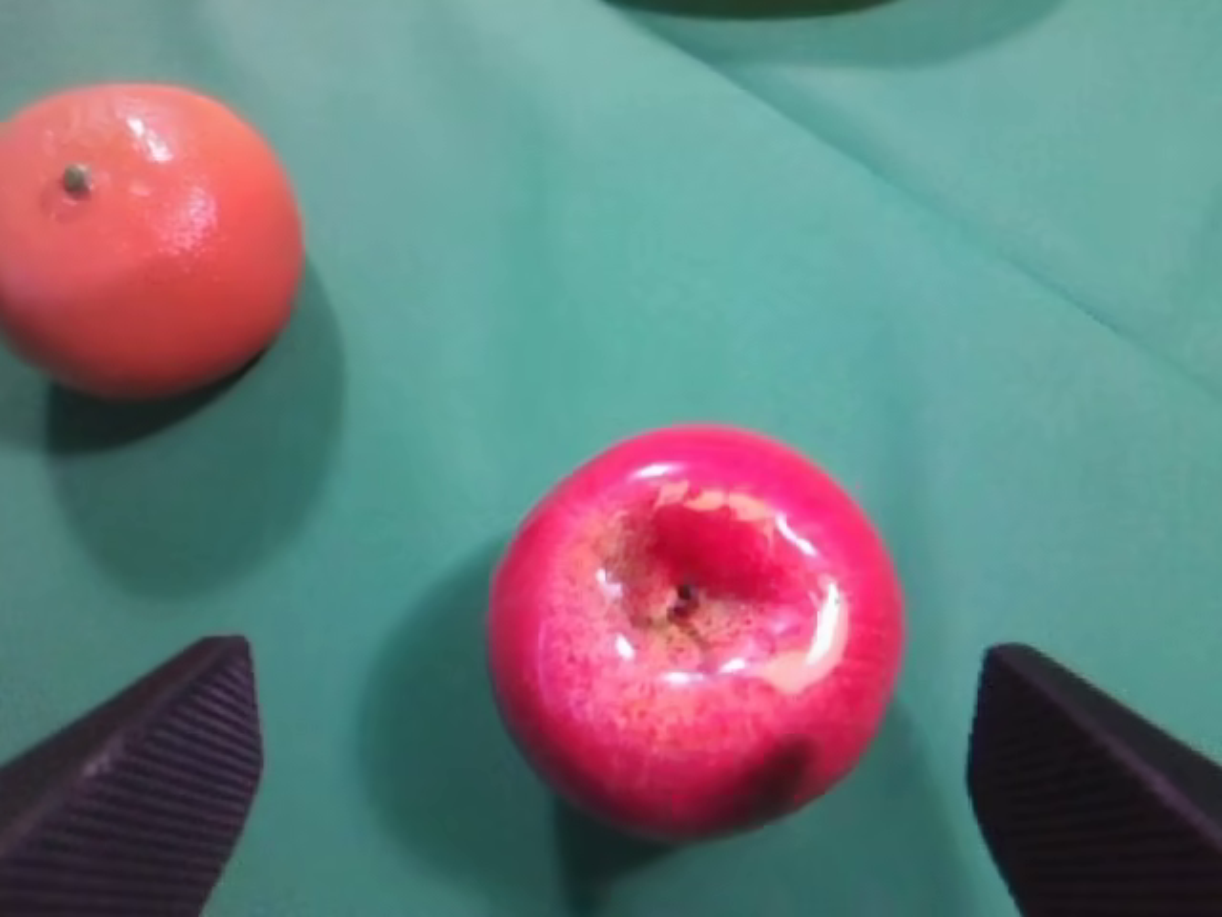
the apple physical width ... 2.9 inches
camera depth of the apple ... 6.7 inches
